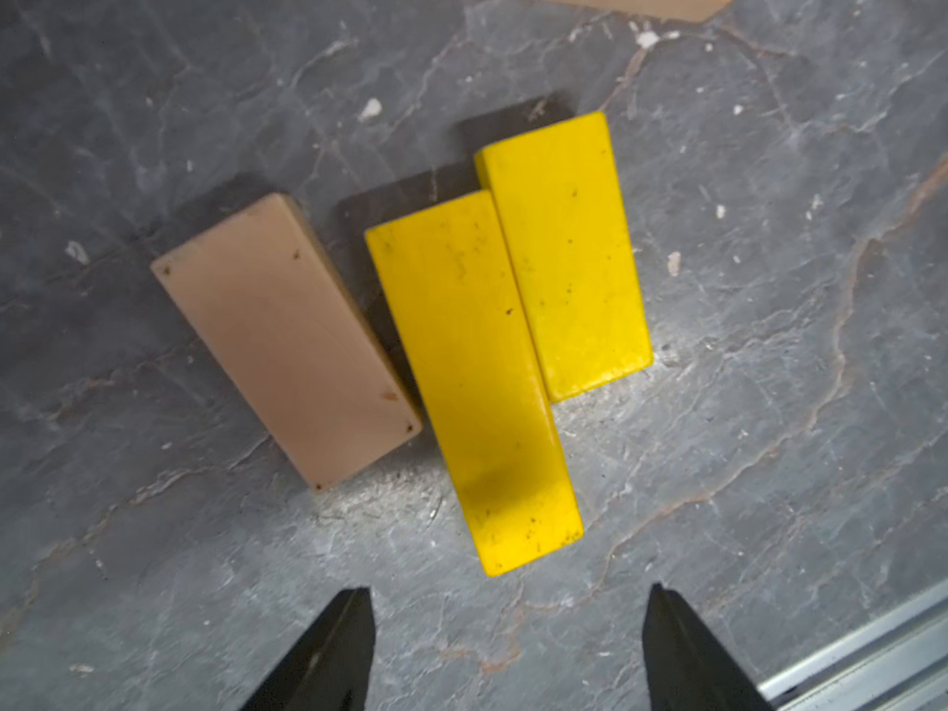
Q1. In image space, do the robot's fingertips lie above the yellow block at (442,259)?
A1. No.

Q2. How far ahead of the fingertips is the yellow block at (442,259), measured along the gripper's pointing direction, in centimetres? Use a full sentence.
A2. In the gripper's forward direction, the gap from the tips to the yellow block at (442,259) measures 4.1 cm.

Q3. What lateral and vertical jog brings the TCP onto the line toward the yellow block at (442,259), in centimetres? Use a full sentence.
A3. Lining the jaws up with the yellow block at (442,259) requires a translation of 1.3 cm left and 5.6 cm up.

